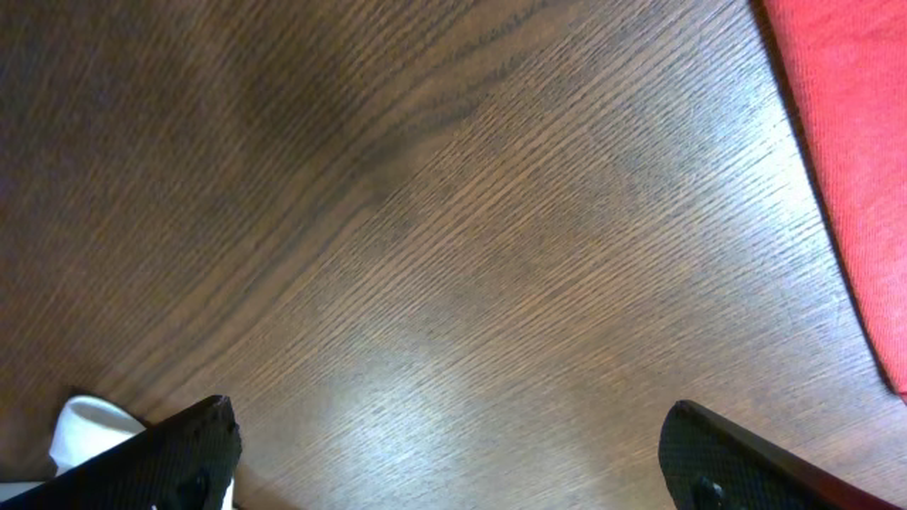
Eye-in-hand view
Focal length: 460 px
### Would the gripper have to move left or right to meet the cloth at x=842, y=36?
Right.

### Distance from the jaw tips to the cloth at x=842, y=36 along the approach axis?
6.6 cm.

